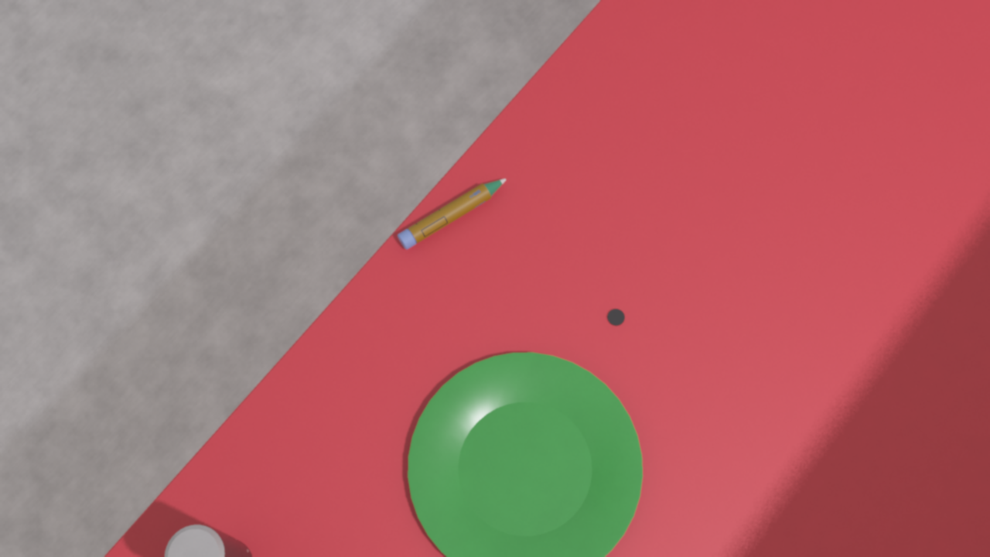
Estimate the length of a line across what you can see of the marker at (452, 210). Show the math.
Real size ≈ 13.3 cm
Edge pixels: (401, 242), (505, 179)
Size in the image = √((505 - 401)² + (242 - 179)²) = 122 px
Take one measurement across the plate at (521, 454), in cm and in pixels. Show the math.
Real size ≈ 23.3 cm
Edge pixels: (408, 454), (641, 454)
Size in the image = 641 - 408 = 233 px
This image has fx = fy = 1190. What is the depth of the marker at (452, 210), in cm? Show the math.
Depth = focal length × real size / size in the image = 1190 × 13.3 / 122 = 129.7 cm
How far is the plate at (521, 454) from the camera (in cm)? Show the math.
Depth = focal length × real size / size in the image = 1190 × 23.3 / 233 = 119.0 cm
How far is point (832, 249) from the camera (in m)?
1.265
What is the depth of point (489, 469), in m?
1.194
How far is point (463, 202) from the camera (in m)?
1.266
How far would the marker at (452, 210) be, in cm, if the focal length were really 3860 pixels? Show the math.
Depth = focal length × real size / size in the image = 3860 × 13.3 / 122 = 420.8 cm
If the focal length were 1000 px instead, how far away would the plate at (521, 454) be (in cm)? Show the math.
Depth = focal length × real size / size in the image = 1000 × 23.3 / 233 = 100.0 cm
